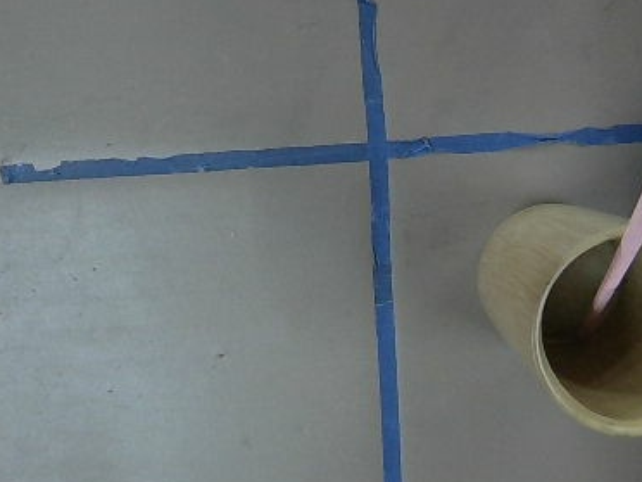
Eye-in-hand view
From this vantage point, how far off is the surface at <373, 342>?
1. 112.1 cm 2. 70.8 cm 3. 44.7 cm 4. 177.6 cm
3.
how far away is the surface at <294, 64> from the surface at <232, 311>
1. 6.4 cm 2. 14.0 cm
2.
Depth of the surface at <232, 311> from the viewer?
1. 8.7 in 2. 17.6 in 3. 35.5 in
2.
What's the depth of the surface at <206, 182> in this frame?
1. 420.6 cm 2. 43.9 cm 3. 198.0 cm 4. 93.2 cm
2.
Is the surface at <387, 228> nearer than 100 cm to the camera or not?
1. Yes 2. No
1.
